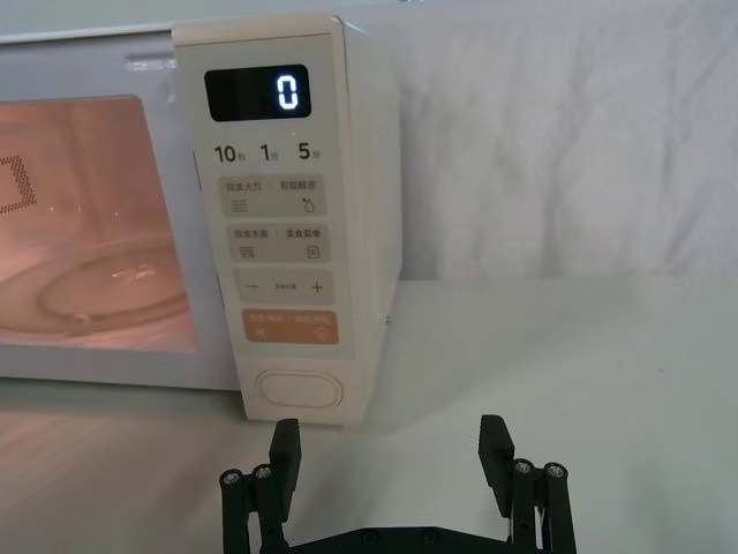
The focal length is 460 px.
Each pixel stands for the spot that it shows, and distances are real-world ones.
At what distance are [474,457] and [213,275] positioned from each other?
0.639 ft

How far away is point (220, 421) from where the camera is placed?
323 mm

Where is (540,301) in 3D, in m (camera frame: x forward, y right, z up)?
(0.467, 0.177, -0.023)

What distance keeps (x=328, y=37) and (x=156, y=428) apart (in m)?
0.277

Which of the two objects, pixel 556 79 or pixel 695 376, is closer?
pixel 695 376

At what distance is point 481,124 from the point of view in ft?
1.745

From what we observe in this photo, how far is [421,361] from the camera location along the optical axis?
380 mm

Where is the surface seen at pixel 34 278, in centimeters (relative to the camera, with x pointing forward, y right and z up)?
(44.8, -33.3, 0.1)

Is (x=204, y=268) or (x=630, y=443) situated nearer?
(x=204, y=268)

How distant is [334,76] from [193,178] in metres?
0.093

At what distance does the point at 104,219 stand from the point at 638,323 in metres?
0.609

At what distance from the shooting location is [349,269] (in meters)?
0.250

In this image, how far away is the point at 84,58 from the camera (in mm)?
223

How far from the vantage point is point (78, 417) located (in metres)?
0.333

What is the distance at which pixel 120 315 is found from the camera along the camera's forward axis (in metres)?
0.376

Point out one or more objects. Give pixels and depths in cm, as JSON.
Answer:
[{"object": "display", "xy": [260, 94], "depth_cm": 21.8}, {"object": "orange key", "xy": [291, 329], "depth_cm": 27.0}, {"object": "button", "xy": [298, 391], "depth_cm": 28.9}]

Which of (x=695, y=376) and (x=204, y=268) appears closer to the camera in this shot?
(x=204, y=268)

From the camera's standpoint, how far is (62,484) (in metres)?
0.278
